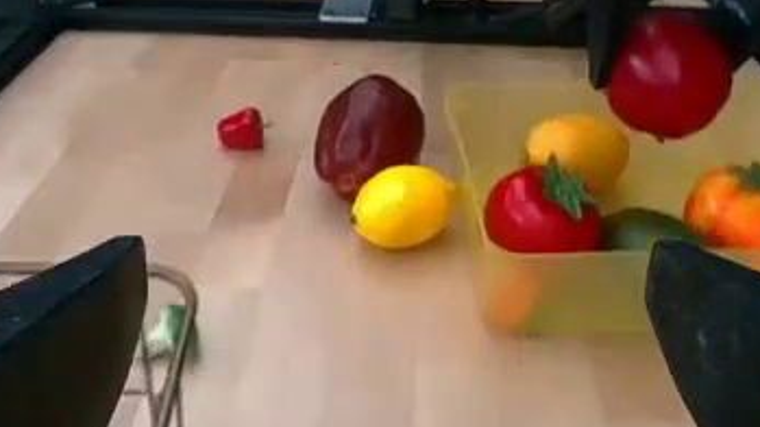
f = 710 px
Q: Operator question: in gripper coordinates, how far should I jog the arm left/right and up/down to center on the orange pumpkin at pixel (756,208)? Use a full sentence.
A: Move the gripper 8.9 in to the right and 4.5 in down.
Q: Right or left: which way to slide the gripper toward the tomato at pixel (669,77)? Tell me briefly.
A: Should be right.
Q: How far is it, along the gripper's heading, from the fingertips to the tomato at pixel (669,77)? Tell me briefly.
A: About 10.0 in along the axis.
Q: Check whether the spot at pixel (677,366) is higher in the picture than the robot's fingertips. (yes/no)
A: No.
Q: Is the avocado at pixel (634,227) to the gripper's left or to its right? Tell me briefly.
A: I'd say right.
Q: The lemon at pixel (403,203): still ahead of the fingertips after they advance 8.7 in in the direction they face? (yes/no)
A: yes
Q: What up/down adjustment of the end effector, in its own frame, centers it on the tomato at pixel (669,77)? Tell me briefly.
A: Shift 1.3 in down.
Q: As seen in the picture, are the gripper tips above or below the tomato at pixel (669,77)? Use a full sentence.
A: In the picture, the gripper tips are below the tomato at pixel (669,77).
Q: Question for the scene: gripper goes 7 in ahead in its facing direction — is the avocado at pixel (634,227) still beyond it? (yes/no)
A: yes
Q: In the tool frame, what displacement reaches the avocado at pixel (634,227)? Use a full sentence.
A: It's 6.3 in to the right, 5.0 in down and 10.6 in forward in the gripper's frame.
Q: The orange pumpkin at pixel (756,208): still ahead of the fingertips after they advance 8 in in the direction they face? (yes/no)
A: yes
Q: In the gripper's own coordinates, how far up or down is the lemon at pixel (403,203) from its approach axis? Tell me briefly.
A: Go 5.0 in down.
